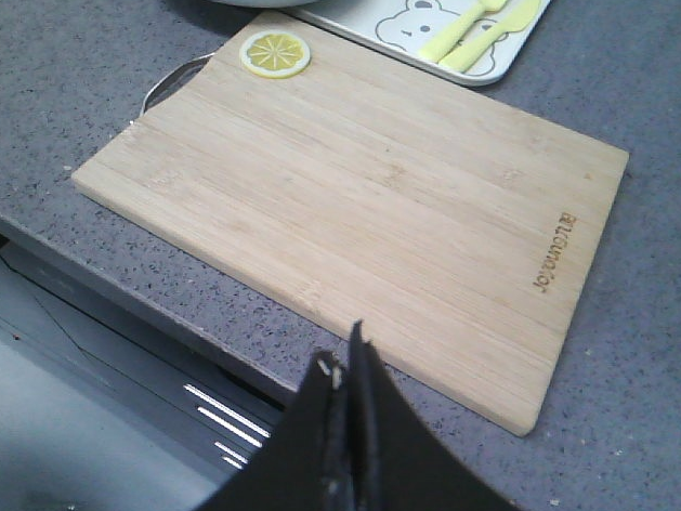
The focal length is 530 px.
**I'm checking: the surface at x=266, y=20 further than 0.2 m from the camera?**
yes

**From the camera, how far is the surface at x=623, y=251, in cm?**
approximately 37.5 cm

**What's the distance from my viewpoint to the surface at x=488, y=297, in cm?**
approximately 33.1 cm

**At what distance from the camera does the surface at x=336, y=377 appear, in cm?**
approximately 9.9 cm

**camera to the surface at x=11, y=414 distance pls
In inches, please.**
approximately 39.8 in

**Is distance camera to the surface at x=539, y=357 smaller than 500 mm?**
yes

